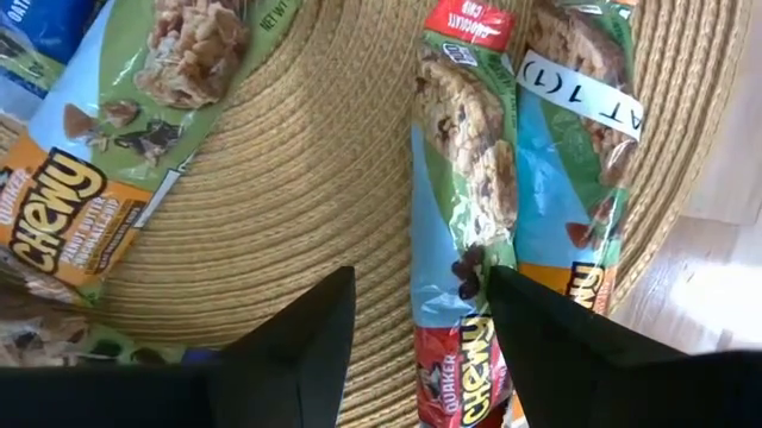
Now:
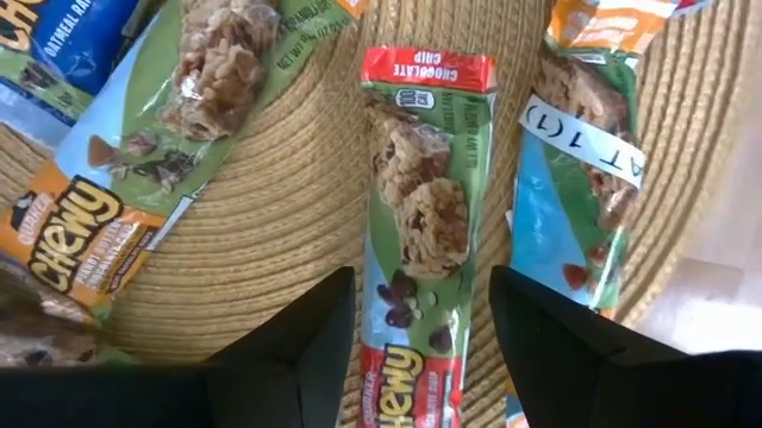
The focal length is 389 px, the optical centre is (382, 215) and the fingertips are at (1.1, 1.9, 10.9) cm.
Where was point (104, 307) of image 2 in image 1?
[93, 287]
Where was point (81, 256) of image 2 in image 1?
[65, 234]
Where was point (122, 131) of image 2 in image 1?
[98, 99]
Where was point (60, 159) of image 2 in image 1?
[34, 132]
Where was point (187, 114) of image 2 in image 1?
[167, 80]
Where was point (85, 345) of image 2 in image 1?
[75, 325]
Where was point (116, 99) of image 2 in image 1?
[89, 64]
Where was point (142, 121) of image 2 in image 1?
[119, 89]
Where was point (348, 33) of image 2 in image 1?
out of view
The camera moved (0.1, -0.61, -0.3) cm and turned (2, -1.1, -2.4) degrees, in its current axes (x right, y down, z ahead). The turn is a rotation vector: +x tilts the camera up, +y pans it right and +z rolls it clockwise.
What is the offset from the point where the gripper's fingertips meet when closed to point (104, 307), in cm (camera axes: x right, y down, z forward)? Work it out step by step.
Same point in image 1: (93, 287)
Lens distortion: small
With the camera's turn undone = (93, 287) rotated by (-2, 1.1, 2.4) degrees = (100, 288)
Parallax in y = 288 - 307 = -19 px
Pixels from centre = 288 - 215 = 73 px
Depth = (focal length · move down - pixels from centre · move ahead) / parallax = (389 · (-0.61) - 73 · (-0.3)) / (-19) = (-237.29 - (-21.9)) / (-19) = -215.39 / (-19) = 11.3 cm
Right of the camera = (x - centre x) · depth / focal length = (104 - 382) · 11.3 / 389 = -8.1 cm
Down from the camera = (y - centre y) · depth / focal length = (307 - 215) · 11.3 / 389 = 2.7 cm
Offset = (right, down, depth) - fingertips = (-8.1, 2.7, 11.3) - (1.1, 1.9, 10.9) = (-9.2, 0.8, 0.4) cm
Between the fingers? no
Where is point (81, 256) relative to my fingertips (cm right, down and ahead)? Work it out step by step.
Same point in image 1: (65, 234)
Lens distortion: small
With the camera's turn undone = (65, 234) rotated by (-2, 1.1, 2.4) degrees = (76, 234)
Parallax in y = 234 - 256 = -22 px
Pixels from centre = 234 - 215 = 19 px
Depth = (focal length · move down - pixels from centre · move ahead) / parallax = (389 · (-0.61) - 19 · (-0.3)) / (-22) = (-237.29 - (-5.7)) / (-22) = -231.59 / (-22) = 10.5 cm
Right of the camera ≈ -8.3 cm
Down from the camera ≈ 1.1 cm
Offset = (right, down, depth) - fingertips = (-8.3, 1.1, 10.5) - (1.1, 1.9, 10.9) = (-9.4, -0.8, -0.4) cm
Between the fingers? no
